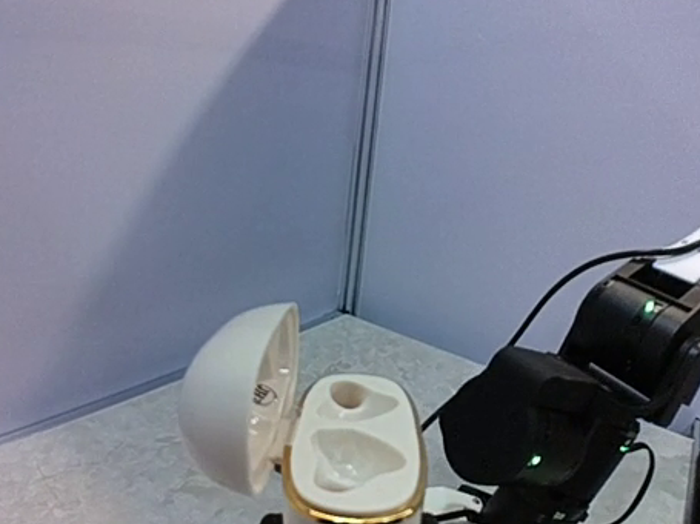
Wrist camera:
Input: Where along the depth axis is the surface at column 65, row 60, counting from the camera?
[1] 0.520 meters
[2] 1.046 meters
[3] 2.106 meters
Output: 1
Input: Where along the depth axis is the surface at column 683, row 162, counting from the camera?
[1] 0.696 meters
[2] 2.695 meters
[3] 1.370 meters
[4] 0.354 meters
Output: 1
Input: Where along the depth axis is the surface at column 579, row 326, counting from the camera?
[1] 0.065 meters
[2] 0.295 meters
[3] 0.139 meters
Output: 2
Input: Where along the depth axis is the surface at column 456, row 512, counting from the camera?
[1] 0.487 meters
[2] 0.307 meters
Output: 2
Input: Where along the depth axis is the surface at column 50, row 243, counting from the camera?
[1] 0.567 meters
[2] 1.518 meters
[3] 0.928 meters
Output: 1
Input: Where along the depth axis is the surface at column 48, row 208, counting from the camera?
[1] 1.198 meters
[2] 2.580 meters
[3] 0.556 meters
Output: 3
